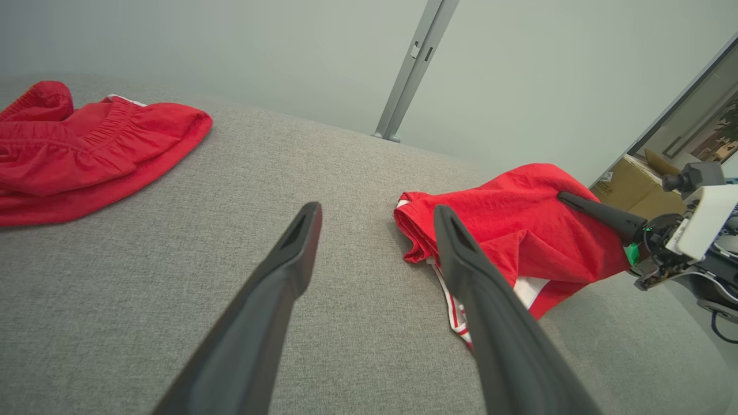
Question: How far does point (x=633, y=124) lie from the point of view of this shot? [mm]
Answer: 860

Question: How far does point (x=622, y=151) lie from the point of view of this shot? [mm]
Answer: 927

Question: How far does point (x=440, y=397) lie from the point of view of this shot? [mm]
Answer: 191

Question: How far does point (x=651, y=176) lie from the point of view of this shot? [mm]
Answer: 896

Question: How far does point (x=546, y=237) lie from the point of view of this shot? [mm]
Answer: 262

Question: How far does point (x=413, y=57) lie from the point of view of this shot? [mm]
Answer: 665

